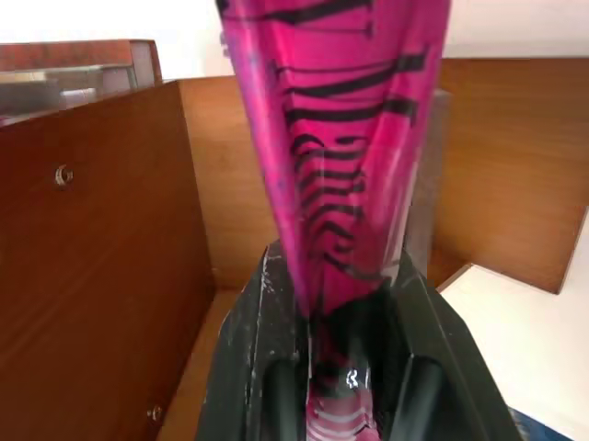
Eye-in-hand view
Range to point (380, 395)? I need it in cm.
About 6.8 centimetres.
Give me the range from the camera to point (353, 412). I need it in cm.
Somewhere near 7.3 centimetres.
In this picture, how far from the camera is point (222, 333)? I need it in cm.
6.3 centimetres, roughly.
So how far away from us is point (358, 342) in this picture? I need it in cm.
Looks like 6.6 centimetres.
